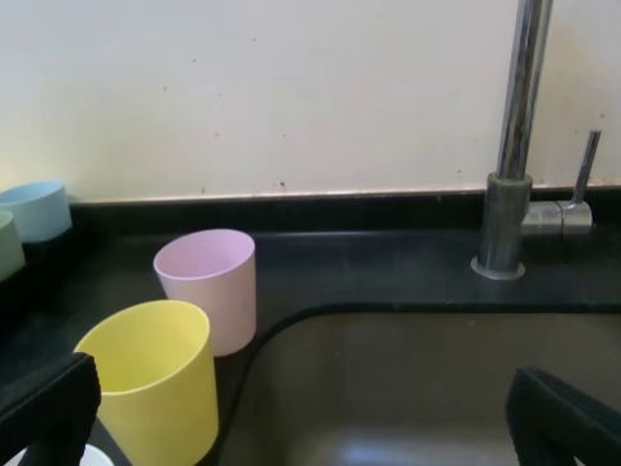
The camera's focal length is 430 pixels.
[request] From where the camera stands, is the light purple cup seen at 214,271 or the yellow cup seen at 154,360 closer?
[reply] the yellow cup
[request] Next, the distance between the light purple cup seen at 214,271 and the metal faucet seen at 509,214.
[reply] 25.8 cm
